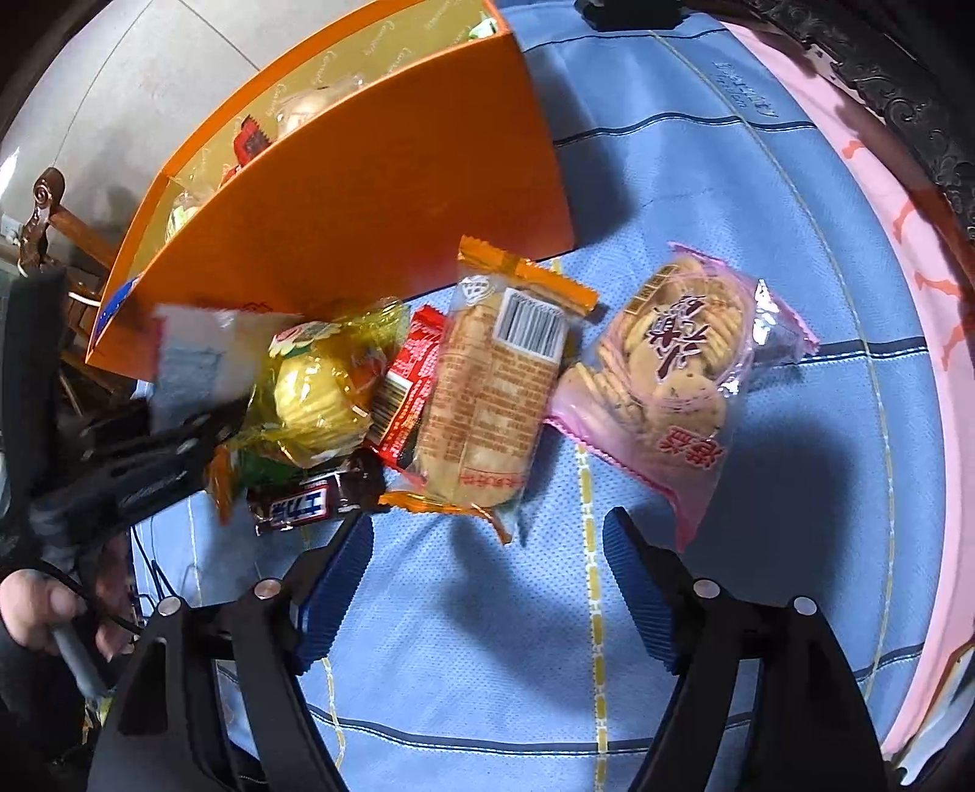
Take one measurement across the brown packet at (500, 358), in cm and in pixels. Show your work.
Actual size ≈ 10.0 cm
Edges: (451, 513), (531, 261)
Size in the image = √((531 - 451)² + (513 - 261)²) = 264 px
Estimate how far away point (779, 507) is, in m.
0.11
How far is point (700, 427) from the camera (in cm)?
10.3
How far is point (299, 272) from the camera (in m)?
0.14
